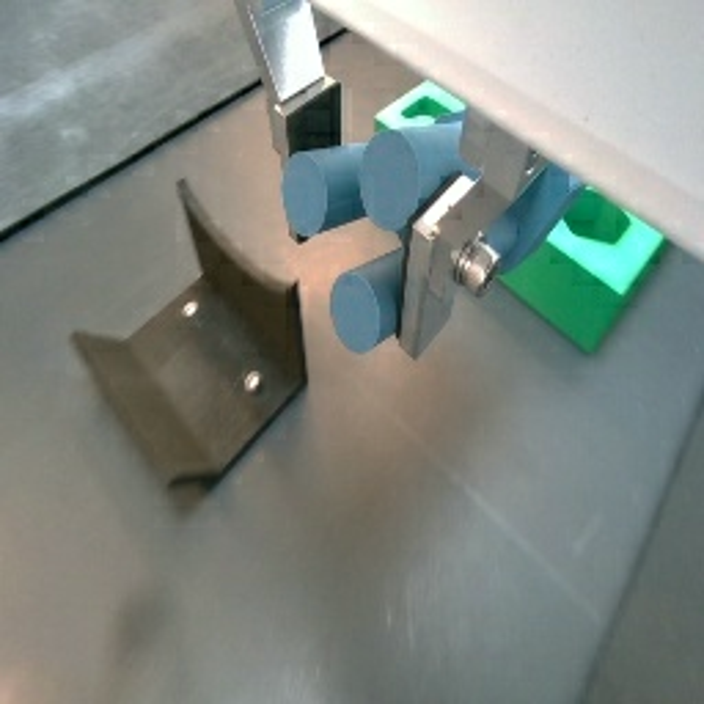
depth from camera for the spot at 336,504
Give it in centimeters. The depth is 26.5 centimeters.
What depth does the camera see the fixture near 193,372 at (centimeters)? Roughly 30.5 centimeters.
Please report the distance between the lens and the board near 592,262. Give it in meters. 0.292 meters, roughly.
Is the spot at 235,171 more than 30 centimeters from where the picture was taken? Yes
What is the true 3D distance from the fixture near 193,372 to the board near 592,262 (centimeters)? 28.3 centimeters
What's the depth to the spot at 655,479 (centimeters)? Roughly 26.8 centimeters.
